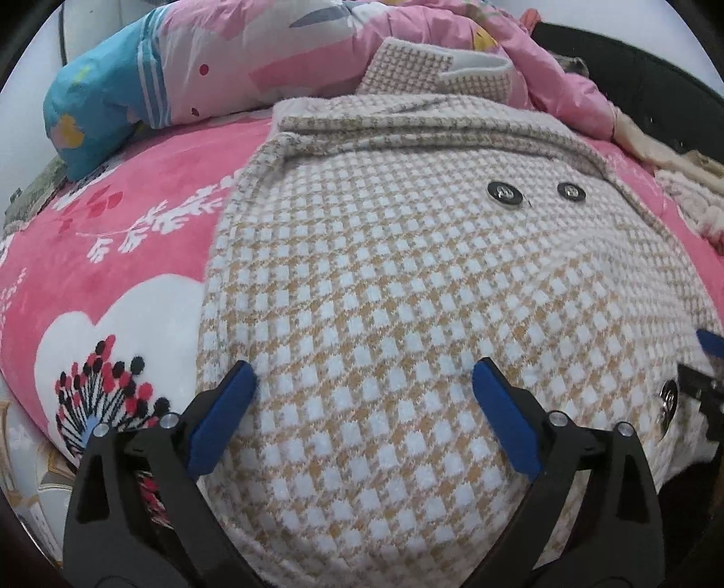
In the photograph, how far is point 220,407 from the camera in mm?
79

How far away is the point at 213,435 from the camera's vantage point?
2.77 inches

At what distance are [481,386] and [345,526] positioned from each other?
76 millimetres

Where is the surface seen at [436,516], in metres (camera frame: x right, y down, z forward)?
(0.027, 0.084, 0.074)

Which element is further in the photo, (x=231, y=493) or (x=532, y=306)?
(x=532, y=306)

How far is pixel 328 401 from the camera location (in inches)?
4.10

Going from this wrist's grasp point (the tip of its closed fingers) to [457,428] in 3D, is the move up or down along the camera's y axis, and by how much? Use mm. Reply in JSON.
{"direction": "down", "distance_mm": 20}

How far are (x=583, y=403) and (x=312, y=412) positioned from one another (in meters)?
0.12

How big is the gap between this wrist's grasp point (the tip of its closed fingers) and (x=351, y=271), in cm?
4.6

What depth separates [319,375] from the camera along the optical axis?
4.36 inches

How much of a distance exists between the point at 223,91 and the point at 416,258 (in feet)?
1.64

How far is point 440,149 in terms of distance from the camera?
0.23 metres

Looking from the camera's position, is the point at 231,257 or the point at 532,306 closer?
the point at 532,306

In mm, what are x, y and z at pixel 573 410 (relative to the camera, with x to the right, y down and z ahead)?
(90, 53, 86)

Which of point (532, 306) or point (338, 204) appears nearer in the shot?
point (532, 306)

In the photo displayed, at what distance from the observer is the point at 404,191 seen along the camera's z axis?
19.1cm

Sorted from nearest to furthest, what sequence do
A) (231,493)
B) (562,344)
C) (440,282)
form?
(231,493) < (562,344) < (440,282)

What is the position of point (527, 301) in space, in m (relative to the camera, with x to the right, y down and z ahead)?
(0.081, 0.006, 0.121)

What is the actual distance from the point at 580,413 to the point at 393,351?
0.299ft

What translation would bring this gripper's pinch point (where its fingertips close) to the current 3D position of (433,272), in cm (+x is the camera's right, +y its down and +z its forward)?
(3.6, -4.3, 1.1)

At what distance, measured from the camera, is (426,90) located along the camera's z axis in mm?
362

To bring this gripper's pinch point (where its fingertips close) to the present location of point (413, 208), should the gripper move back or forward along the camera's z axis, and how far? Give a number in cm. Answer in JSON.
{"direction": "forward", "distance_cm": 4.7}

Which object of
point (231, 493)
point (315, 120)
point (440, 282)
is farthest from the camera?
point (315, 120)

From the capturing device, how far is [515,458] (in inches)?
2.70

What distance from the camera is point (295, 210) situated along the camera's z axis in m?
0.18

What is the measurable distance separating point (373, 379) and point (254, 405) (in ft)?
0.17

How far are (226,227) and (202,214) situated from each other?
55 mm
